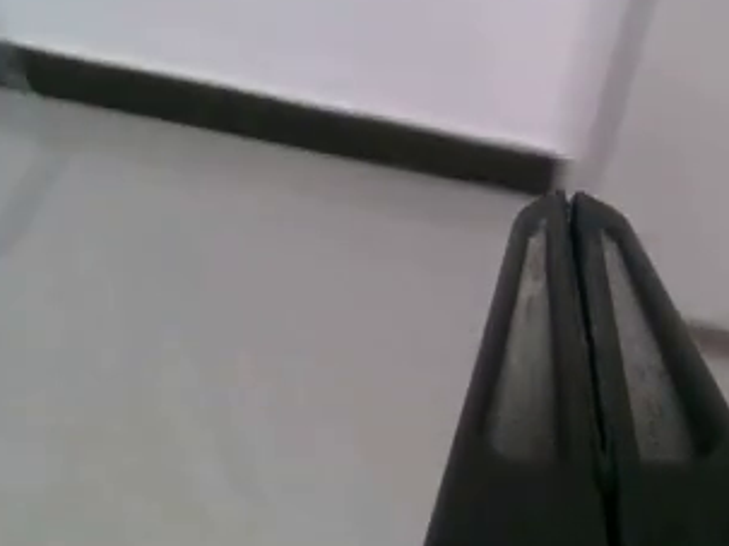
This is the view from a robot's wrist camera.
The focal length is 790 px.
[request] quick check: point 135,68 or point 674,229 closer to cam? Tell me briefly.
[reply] Point 674,229.
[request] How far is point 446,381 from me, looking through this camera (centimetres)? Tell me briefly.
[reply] It's 69.3cm away.
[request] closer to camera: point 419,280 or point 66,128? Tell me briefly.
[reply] Point 419,280 is the nearer one.
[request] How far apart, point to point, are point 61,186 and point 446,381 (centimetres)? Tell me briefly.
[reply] Somewhere around 43.1cm.
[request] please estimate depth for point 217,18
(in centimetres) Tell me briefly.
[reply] The camera is 77.3cm from point 217,18.
